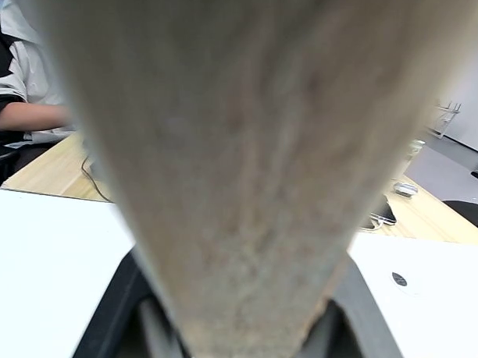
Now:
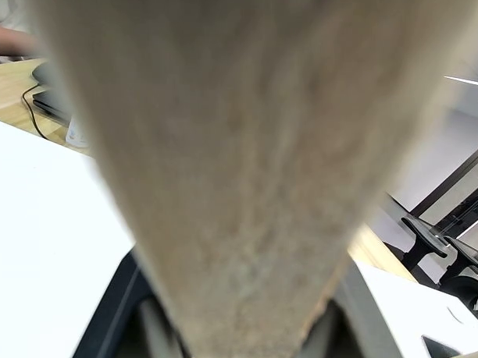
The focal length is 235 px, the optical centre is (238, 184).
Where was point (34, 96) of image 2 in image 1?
[90, 166]
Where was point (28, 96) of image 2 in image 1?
[86, 167]
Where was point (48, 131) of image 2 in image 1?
[108, 194]
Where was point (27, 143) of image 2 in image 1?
[98, 211]
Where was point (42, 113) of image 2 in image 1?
[101, 178]
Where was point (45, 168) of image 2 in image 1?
[117, 230]
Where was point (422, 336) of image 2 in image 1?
out of view
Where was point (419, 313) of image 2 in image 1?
out of view
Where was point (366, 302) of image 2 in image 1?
on the gripper
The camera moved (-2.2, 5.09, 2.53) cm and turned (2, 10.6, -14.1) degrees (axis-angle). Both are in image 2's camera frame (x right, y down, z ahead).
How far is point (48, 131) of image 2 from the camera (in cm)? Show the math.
Same point in image 1: (108, 194)
Lens distortion: small
Without the rotation = (108, 194) rotated by (-2, -10.6, 14.1) degrees = (45, 162)
Disparity in y = 162 - 131 = 31 px
Pixels from centre = 162 - 184 = -22 px
Depth = (focal length * move down - pixels from centre * move ahead) / disparity = (235 * 5.09 - (-22) * 2.53) / 31 = (1196.15 - (-55.66)) / 31 = 1251.81 / 31 = 40.4 cm
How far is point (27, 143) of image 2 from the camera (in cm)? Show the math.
Same point in image 1: (98, 211)
Lens distortion: small
Without the rotation = (98, 211) rotated by (-2, -10.6, 14.1) degrees = (27, 178)
Disparity in y = 178 - 143 = 35 px
Pixels from centre = 178 - 184 = -6 px
Depth = (focal length * move down - pixels from centre * move ahead) / disparity = (235 * 5.09 - (-6) * 2.53) / 35 = (1196.15 - (-15.18)) / 35 = 1211.33 / 35 = 34.6 cm
